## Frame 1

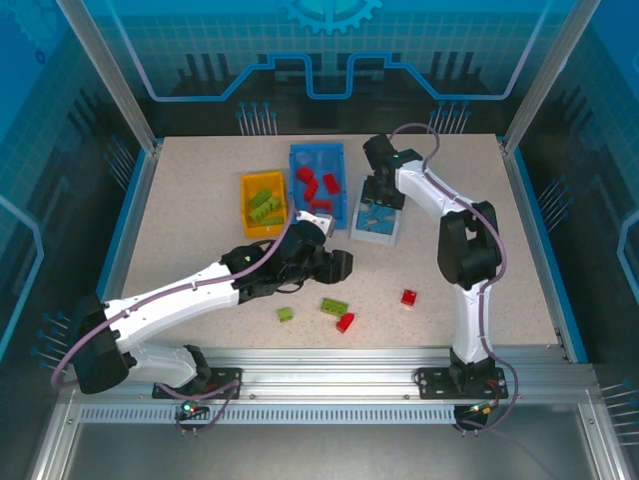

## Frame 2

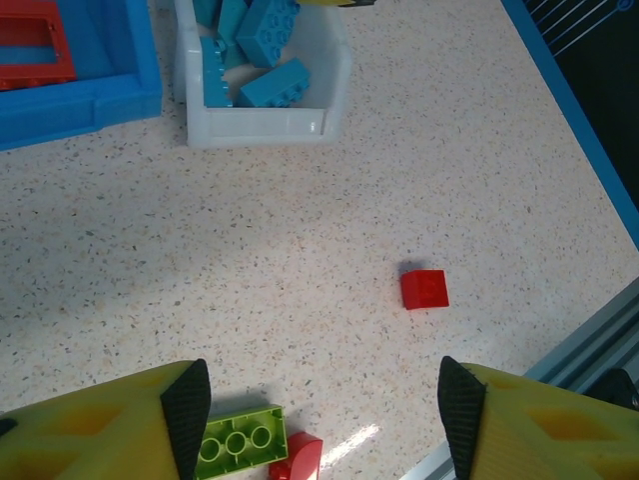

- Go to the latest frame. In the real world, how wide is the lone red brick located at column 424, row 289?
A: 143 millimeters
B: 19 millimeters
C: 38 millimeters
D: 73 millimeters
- C
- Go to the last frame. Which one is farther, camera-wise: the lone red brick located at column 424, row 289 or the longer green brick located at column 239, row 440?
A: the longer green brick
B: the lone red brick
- B
